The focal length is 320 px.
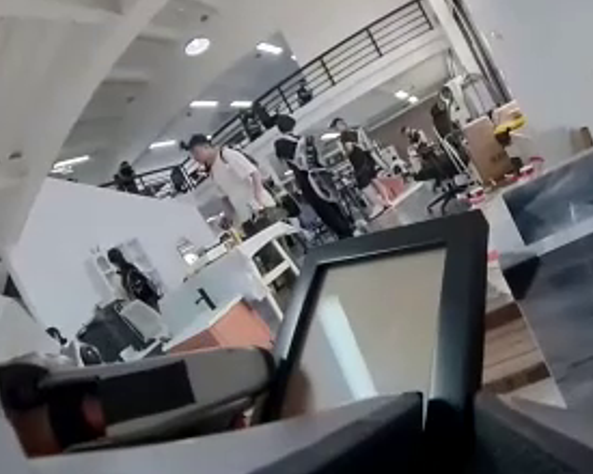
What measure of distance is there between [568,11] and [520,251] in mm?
978

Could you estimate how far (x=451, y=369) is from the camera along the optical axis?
0.334ft

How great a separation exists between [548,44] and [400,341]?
1.588m

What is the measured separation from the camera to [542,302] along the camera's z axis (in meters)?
0.403

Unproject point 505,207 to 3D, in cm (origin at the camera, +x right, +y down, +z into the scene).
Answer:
(46.9, -7.1, 64.0)

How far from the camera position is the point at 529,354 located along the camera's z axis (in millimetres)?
1025

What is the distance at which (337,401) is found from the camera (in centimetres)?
13.5

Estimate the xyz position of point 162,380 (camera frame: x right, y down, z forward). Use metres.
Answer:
(-0.061, 0.060, 0.145)

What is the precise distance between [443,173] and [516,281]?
2.900 meters

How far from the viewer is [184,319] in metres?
2.732

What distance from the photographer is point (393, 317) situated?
13.0cm

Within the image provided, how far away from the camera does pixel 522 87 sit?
176.1 centimetres

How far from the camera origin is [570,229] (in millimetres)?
378

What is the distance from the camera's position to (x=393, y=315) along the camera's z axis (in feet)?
0.426

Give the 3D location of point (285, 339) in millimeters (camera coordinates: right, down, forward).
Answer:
(-7, 50, 164)

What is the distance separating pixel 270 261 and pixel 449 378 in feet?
8.911

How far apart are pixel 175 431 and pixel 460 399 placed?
11.9 cm
